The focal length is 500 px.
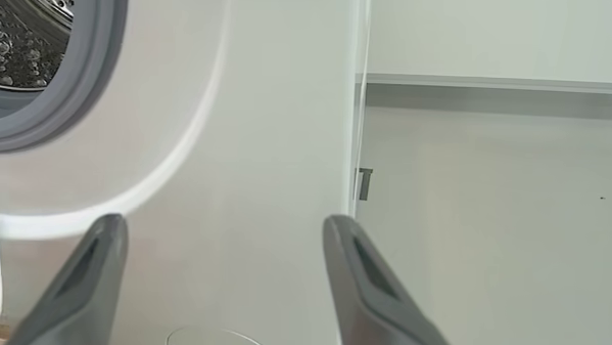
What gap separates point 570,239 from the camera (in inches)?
26.77

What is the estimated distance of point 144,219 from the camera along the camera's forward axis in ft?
1.074

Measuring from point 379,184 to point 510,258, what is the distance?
0.657 ft

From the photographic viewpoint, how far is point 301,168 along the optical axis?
0.967ft

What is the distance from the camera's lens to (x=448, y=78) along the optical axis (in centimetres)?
87.7

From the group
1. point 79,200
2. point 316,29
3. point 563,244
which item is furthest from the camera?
point 563,244

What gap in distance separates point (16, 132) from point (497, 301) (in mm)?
519

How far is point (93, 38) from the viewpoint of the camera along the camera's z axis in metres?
0.272

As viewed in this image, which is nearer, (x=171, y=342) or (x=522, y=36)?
(x=171, y=342)

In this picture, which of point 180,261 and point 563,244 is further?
point 563,244

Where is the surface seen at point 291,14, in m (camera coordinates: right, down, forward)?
(-0.008, -0.073, 0.247)

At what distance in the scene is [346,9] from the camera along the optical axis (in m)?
0.245

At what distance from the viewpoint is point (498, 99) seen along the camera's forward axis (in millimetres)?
970

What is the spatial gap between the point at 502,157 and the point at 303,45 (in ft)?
2.102

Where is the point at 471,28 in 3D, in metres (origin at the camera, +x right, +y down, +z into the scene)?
(0.235, -0.209, 0.830)

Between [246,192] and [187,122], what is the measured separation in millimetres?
55

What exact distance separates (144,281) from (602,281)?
0.521m

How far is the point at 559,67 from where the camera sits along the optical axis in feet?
2.791

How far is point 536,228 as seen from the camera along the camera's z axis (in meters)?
0.696

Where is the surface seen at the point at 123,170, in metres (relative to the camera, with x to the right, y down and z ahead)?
(-0.123, -0.002, 0.325)

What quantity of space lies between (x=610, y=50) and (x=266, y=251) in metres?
0.708

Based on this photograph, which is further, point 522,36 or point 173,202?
point 522,36

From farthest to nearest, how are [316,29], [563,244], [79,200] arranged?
[563,244], [79,200], [316,29]
